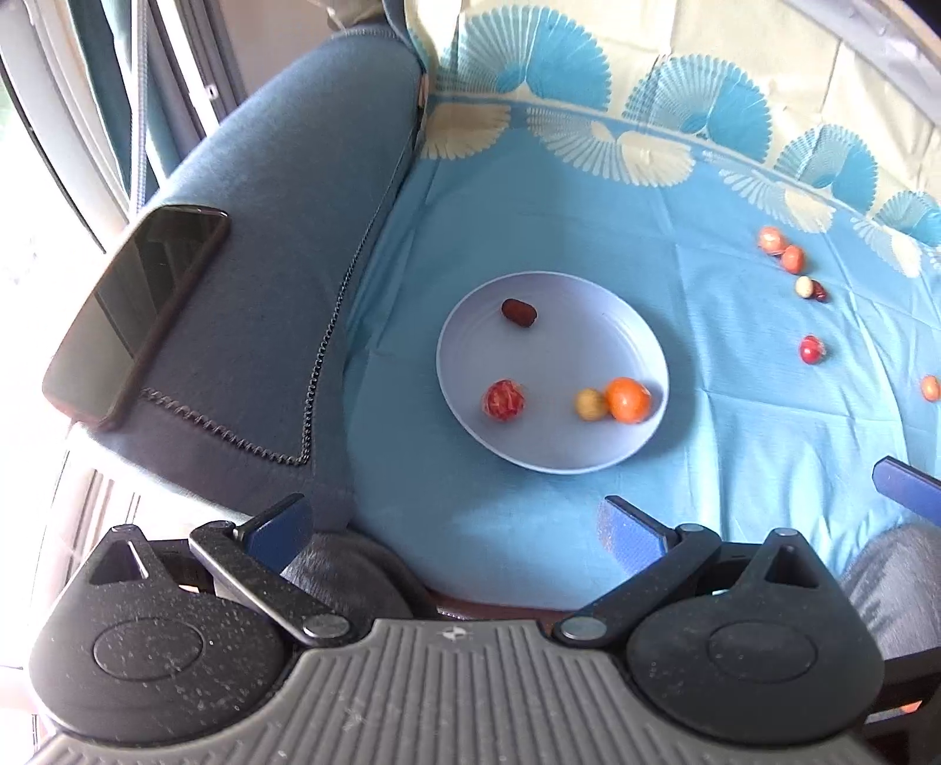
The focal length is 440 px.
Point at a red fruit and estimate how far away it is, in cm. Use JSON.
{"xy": [504, 399], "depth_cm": 33.6}
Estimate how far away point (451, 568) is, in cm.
30.3
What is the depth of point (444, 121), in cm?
57.4
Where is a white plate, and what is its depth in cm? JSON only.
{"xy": [586, 338], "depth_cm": 38.9}
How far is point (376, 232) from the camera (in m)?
0.450
